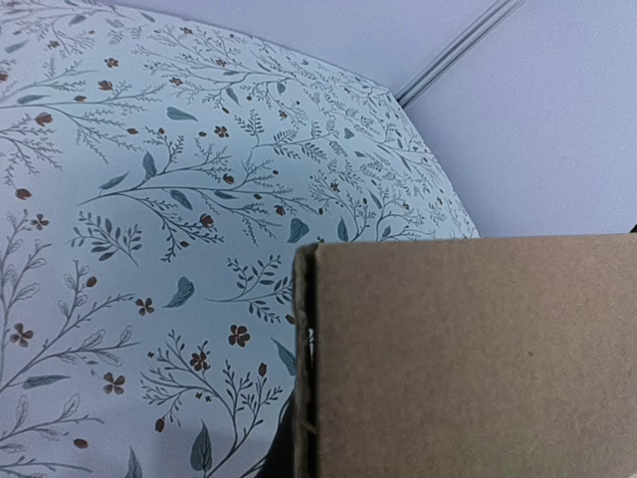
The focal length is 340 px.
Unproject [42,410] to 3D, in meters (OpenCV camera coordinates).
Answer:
(-0.148, 0.096, 0.125)

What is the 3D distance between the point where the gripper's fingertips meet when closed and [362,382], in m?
0.050

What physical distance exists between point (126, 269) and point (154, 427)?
103 millimetres

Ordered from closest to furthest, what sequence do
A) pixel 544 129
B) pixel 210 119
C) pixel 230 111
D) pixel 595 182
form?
1. pixel 210 119
2. pixel 230 111
3. pixel 595 182
4. pixel 544 129

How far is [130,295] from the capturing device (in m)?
0.194

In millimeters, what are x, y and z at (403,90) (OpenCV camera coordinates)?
(213, -348, 752)

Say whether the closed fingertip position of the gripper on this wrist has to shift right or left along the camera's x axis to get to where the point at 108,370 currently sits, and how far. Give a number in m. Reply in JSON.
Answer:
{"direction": "left", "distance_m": 0.121}

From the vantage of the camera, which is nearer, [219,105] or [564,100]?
[219,105]

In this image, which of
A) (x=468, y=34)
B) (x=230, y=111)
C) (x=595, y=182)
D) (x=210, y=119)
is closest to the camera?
(x=210, y=119)

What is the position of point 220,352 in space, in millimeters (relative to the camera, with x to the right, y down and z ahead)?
(-64, 79, 213)

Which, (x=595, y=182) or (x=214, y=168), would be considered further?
(x=595, y=182)

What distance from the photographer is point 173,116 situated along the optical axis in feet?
0.956

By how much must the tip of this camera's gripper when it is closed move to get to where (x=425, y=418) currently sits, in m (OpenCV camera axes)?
(0.018, -0.021, -0.043)

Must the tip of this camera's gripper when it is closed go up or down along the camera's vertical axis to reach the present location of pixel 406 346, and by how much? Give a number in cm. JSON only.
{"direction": "up", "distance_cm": 3.3}

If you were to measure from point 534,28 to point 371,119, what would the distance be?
44.1 cm

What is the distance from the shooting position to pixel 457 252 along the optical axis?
61 mm

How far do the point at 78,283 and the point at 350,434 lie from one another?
7.79 inches

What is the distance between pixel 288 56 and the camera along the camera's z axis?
50.4cm

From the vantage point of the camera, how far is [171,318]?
20.4cm

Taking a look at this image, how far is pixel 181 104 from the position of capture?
0.305 metres

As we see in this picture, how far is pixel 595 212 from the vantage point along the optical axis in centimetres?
48.7

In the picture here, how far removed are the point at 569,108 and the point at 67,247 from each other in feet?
2.544

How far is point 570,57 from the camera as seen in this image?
0.482 meters

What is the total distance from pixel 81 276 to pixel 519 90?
0.770 metres

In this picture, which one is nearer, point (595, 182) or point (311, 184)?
point (311, 184)

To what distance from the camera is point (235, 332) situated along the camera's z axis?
0.227 m

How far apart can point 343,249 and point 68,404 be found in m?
0.185
